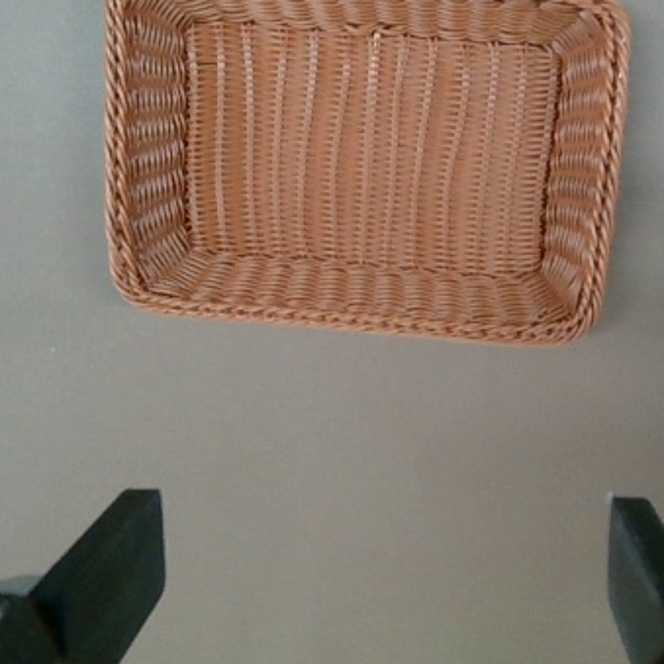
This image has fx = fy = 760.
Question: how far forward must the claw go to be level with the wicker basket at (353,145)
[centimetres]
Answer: 41.0 cm

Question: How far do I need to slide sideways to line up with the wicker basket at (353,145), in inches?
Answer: 2.0 in to the left

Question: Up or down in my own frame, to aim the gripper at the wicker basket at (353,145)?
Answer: up

